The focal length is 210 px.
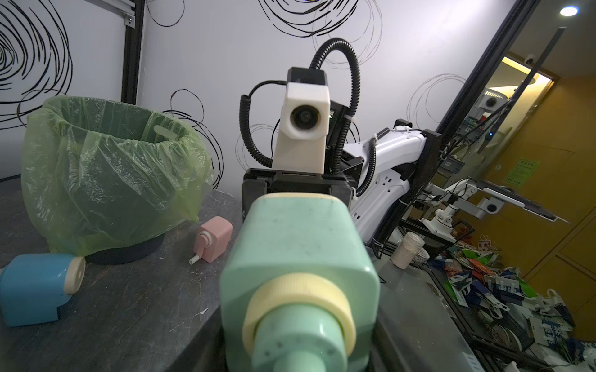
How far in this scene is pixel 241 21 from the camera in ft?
2.064

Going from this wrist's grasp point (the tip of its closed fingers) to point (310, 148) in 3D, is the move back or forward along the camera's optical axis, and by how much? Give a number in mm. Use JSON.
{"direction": "forward", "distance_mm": 87}

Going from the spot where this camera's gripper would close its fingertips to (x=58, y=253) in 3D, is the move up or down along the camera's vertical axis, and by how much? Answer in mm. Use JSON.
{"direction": "down", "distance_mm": 37}

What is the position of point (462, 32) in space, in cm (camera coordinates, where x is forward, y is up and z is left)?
(59.7, 41.9, -47.8)

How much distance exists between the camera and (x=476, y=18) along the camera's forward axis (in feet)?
1.915

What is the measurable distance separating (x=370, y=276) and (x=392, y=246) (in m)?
0.917

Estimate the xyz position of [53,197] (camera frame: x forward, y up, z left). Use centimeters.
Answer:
(26.9, -1.1, 31.5)

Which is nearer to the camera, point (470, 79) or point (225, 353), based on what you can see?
point (225, 353)

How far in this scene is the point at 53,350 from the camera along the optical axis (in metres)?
0.274

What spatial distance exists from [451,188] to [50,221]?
985 mm

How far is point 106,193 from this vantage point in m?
0.282

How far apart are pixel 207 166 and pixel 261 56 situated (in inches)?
16.73

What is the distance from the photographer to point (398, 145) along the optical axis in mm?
388

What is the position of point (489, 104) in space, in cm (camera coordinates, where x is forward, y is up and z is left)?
(61.1, 22.9, -56.9)

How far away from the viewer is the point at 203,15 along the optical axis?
2.071ft

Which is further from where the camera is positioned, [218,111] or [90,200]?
[218,111]

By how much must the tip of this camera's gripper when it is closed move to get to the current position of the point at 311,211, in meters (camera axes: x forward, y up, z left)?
(0.003, 0.040, -0.007)

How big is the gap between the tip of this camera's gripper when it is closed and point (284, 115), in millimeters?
115

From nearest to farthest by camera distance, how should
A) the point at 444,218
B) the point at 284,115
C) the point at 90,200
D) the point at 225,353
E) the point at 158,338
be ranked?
the point at 225,353, the point at 284,115, the point at 90,200, the point at 158,338, the point at 444,218

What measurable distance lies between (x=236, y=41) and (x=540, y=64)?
77.3 centimetres

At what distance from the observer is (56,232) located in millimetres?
277

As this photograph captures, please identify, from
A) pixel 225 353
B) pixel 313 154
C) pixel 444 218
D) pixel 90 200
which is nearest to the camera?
pixel 225 353

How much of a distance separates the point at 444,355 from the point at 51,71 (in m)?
1.168

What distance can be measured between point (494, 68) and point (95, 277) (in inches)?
42.02

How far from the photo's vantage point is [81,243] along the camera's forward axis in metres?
0.296

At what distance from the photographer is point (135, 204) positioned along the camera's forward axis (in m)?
0.305

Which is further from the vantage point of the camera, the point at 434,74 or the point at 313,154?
the point at 434,74
